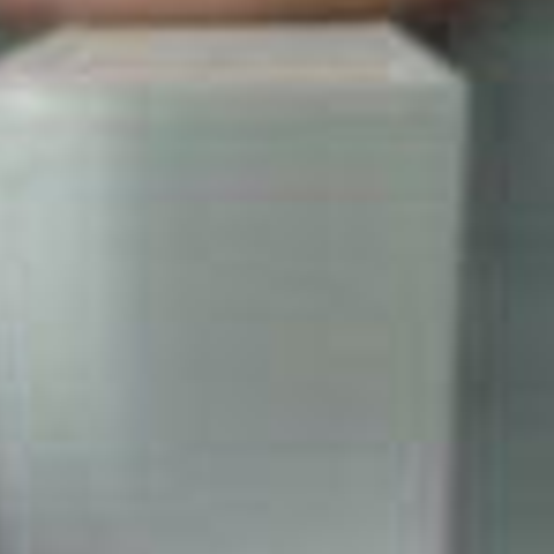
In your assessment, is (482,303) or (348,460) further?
(482,303)

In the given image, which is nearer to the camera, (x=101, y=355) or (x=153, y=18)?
(x=101, y=355)

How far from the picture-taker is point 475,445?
0.13 m

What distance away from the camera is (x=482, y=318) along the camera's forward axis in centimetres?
12.5

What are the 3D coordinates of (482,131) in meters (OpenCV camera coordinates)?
(0.021, -0.015, 0.119)

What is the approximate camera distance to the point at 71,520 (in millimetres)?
47

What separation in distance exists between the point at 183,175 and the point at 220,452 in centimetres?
1.1

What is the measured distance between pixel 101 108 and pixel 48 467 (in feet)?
0.05

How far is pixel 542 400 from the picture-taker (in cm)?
12.7

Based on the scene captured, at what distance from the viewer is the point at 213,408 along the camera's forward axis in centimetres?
4.5

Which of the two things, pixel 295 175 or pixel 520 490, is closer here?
pixel 295 175

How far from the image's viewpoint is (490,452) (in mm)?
129

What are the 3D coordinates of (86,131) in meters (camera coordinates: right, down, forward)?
(-0.007, -0.005, 0.041)

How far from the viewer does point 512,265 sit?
0.403 ft

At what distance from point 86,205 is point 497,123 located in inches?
3.28

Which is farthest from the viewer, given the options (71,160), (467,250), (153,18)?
(467,250)

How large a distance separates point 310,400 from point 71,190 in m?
0.01

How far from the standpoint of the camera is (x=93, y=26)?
6.7 cm

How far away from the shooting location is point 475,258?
0.12 meters

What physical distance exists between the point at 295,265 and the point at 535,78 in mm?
81

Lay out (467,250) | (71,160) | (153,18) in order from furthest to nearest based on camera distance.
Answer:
(467,250), (153,18), (71,160)

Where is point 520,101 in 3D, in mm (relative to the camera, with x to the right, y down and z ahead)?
(25, -18, 118)
